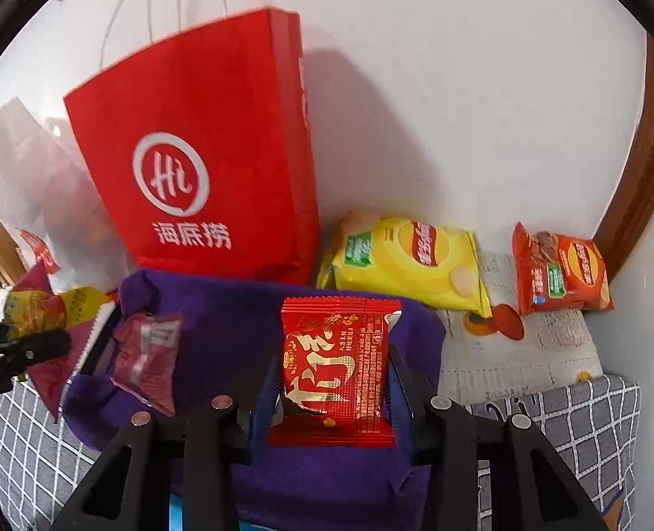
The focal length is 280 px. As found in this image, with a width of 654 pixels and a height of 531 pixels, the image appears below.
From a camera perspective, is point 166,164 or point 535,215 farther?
point 535,215

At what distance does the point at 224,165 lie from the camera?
0.624ft

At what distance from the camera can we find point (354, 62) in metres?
0.219

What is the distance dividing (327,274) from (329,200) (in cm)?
10.6

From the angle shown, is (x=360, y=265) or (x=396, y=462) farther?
(x=360, y=265)

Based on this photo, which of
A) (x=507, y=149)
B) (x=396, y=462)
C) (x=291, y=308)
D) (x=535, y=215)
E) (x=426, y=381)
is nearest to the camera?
(x=426, y=381)

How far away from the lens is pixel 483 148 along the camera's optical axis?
0.854 ft

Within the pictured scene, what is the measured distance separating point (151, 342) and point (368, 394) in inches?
7.93

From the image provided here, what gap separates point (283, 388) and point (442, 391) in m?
0.178

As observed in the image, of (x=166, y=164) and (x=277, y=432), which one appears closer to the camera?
(x=277, y=432)

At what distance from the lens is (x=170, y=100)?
0.152 metres

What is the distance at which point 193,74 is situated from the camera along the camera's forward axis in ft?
0.449

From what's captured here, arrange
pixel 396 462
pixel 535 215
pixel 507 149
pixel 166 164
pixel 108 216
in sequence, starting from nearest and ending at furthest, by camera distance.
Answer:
1. pixel 396 462
2. pixel 166 164
3. pixel 507 149
4. pixel 108 216
5. pixel 535 215

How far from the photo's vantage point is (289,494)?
0.501 feet

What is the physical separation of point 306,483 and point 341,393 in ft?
0.441

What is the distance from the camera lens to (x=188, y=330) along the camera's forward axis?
26.5cm

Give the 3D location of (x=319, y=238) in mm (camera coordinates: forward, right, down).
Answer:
(342, -10, -34)

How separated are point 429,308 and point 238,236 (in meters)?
0.203

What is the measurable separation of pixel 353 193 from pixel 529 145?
23.0cm

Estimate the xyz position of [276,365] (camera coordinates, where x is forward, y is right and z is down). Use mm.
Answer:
(99, -19, 37)

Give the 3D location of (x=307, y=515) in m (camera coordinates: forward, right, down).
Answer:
(0.133, -0.014, 0.171)

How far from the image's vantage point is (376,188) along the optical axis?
317mm

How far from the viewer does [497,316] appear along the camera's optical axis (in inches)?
10.78
